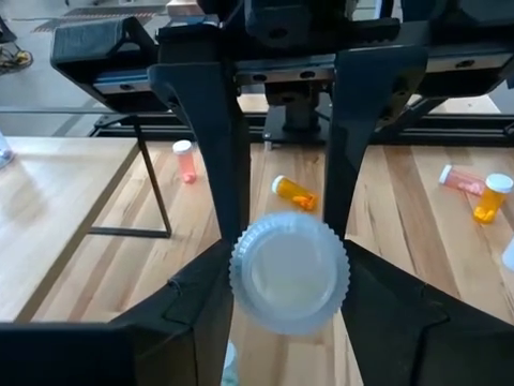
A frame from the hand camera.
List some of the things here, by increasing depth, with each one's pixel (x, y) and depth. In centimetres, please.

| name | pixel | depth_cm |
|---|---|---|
| black metal bracket | [141, 144] | 36.4 |
| orange pill bottle | [282, 186] | 48.9 |
| pink pill bottle | [183, 149] | 50.7 |

